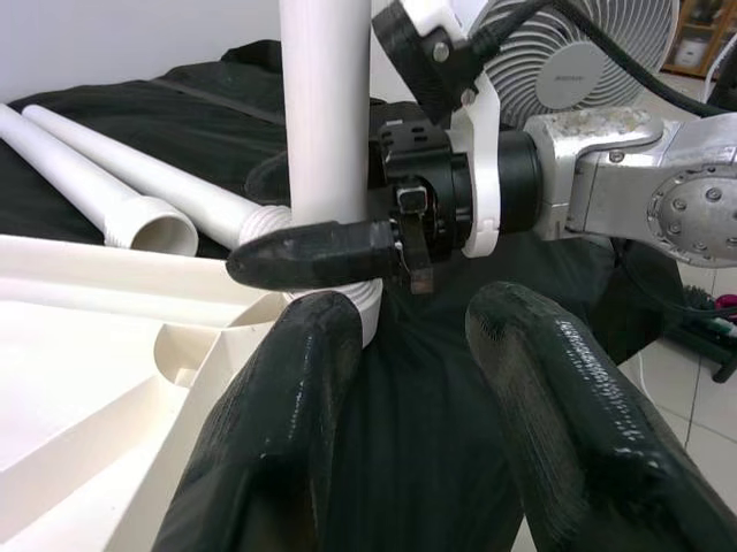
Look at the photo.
Can you tell how far the spot at (342, 71) is from the camera? about 7.4 inches
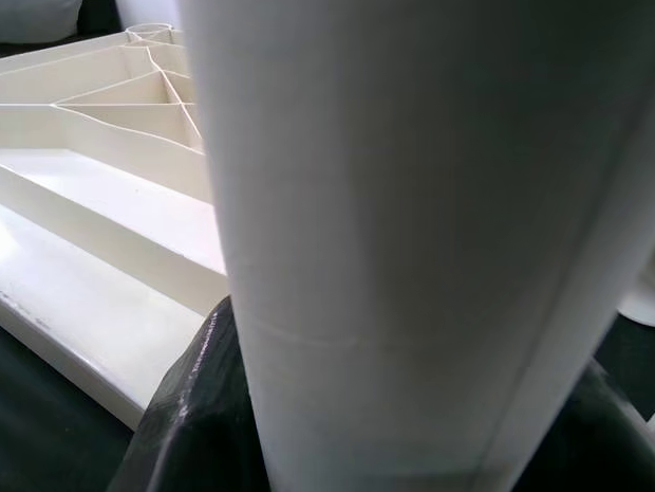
Can you tell how far the spot at (100, 390) is from the camera? about 5.6 inches
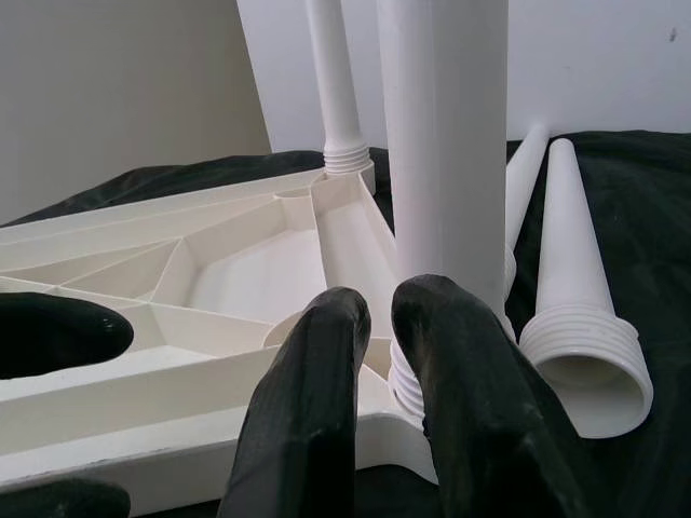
Can you tell how far the spot at (674, 290) is from the camera? about 10.2 inches
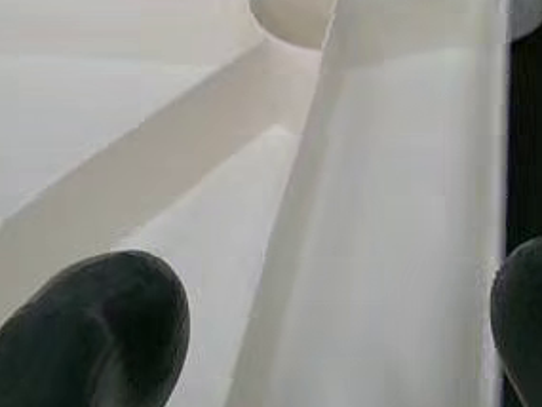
Can you tell how far the spot at (56, 318) is from the camera? about 3.0 inches
